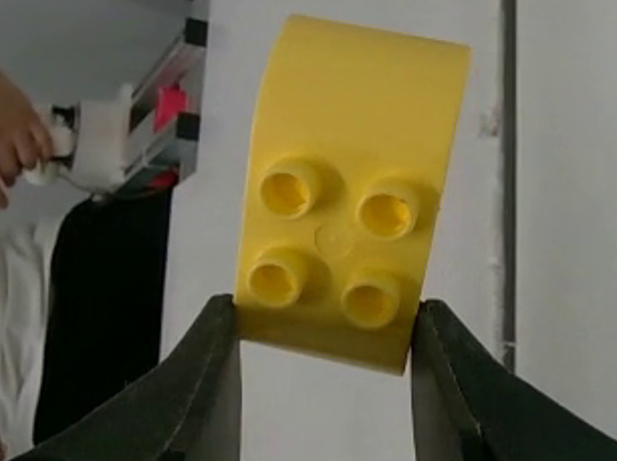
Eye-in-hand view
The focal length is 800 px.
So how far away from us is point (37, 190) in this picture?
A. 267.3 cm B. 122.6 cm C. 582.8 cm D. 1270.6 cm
B
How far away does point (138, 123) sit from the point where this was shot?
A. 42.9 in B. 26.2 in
A
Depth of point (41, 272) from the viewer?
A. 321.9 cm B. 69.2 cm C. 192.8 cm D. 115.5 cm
D
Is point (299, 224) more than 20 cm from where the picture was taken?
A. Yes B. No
B
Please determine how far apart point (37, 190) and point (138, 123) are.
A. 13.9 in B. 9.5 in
B
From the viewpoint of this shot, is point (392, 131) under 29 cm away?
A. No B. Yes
B
